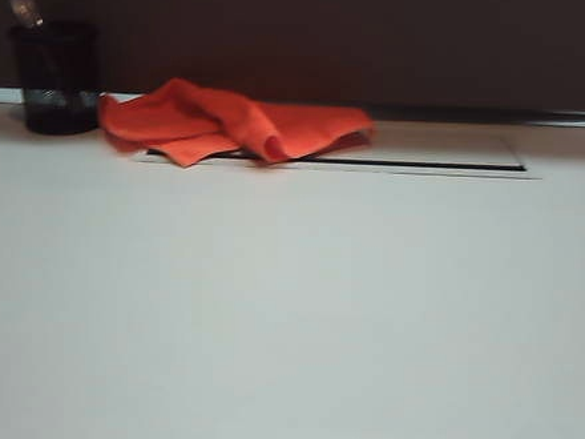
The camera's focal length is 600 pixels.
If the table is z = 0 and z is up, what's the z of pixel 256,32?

98 millimeters

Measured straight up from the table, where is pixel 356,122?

23 millimeters

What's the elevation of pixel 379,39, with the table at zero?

95 millimeters

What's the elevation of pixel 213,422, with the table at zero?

0 millimeters

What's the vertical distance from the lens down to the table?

232 millimeters

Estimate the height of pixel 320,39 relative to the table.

93 millimeters

